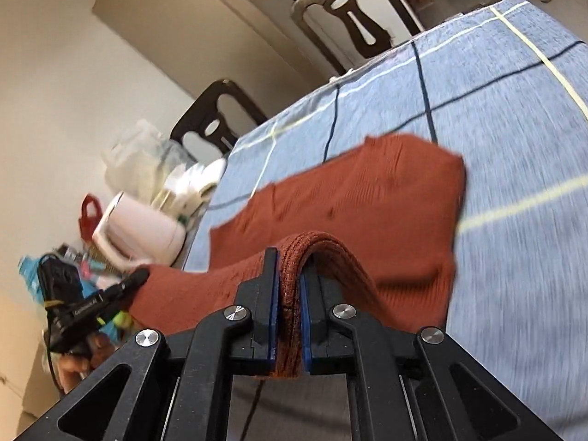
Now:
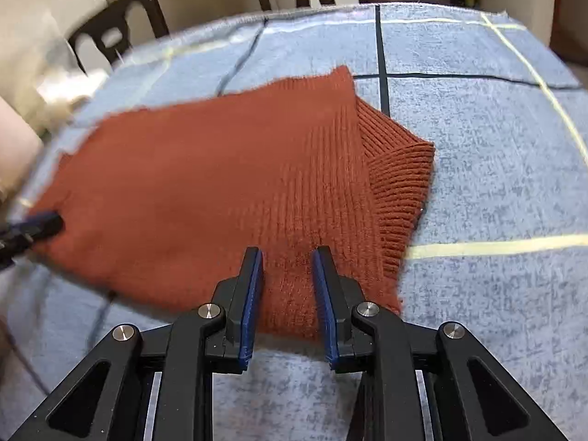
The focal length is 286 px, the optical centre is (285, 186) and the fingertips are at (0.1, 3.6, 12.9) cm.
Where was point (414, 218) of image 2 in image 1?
[454, 209]
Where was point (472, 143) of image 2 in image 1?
[491, 142]
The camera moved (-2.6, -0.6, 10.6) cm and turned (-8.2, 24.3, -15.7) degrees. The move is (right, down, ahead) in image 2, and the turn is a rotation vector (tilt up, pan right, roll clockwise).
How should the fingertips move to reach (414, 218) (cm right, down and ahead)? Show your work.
In image 1: (454, 209)
Lens distortion: too large to triangulate
Depth ≈ 12.7 cm
Right of the camera ≈ 6.2 cm
Down from the camera ≈ 1.6 cm
From the fingertips = (right, down, depth) − fingertips = (6.2, 1.6, 12.7) − (0.1, 3.6, 12.9) = (6.1, -2.0, -0.2) cm
Would closing now pinch that exact spot? no
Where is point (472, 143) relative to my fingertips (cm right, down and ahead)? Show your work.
In image 1: (491, 142)
Lens distortion: too large to triangulate
Depth ≈ 15.4 cm
Right of the camera ≈ 12.1 cm
Down from the camera ≈ -2.8 cm
From the fingertips = (right, down, depth) − fingertips = (12.1, -2.8, 15.4) − (0.1, 3.6, 12.9) = (12.0, -6.4, 2.5) cm
Would closing now pinch that exact spot? no
